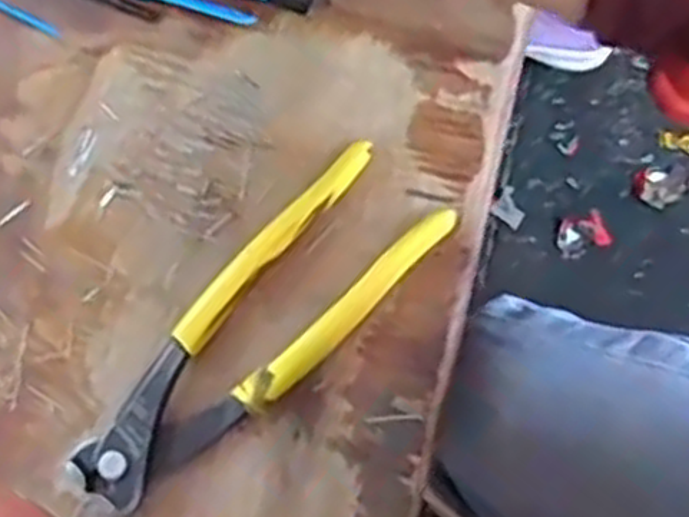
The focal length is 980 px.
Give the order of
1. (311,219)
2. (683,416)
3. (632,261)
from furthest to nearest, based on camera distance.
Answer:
(632,261), (683,416), (311,219)

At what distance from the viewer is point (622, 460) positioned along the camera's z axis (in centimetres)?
47.8

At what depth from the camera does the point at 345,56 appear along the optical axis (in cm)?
40.2

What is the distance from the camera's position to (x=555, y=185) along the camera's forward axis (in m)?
1.216

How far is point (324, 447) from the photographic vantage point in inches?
13.87

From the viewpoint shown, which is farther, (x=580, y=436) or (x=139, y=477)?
(x=580, y=436)

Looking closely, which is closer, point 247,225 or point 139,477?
point 139,477

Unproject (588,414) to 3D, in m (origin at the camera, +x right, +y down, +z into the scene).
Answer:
(0.120, 0.077, 0.485)

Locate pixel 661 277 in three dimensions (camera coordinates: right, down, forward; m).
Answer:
(0.384, 0.023, 1.196)

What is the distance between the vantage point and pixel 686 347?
50.6cm

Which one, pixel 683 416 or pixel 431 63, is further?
pixel 683 416

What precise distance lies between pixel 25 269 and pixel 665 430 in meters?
0.309

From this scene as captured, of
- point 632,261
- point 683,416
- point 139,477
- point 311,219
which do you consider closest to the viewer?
point 139,477

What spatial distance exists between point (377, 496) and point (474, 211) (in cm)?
11.4

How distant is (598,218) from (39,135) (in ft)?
3.001

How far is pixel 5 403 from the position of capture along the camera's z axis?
1.193 feet

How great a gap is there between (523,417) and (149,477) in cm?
21.3

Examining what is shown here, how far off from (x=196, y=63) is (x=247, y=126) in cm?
3.6

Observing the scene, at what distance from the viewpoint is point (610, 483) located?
0.477m

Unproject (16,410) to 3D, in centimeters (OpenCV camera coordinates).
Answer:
(-12.3, 5.7, 36.3)

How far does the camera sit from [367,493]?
1.135 ft

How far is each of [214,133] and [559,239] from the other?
2.865 ft

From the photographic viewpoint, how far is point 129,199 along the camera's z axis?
15.31 inches
